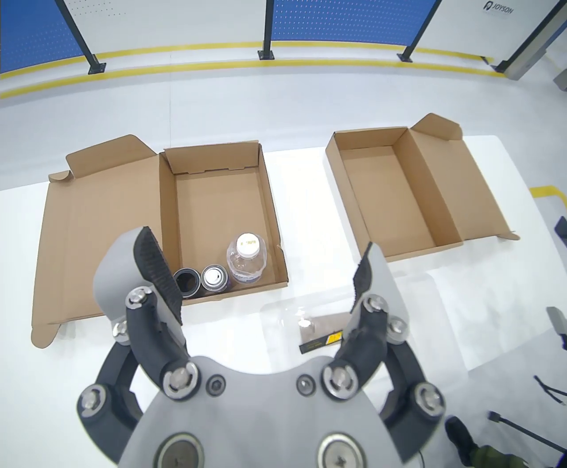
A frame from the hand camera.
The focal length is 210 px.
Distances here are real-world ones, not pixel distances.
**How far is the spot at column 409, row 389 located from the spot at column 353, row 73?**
Roughly 256.2 cm

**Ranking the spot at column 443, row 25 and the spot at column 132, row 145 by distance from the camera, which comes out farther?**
The spot at column 443, row 25

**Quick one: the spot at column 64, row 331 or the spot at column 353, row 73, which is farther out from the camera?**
The spot at column 353, row 73

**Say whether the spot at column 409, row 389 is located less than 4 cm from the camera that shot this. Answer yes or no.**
No

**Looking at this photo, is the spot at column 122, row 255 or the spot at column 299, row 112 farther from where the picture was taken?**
The spot at column 299, row 112

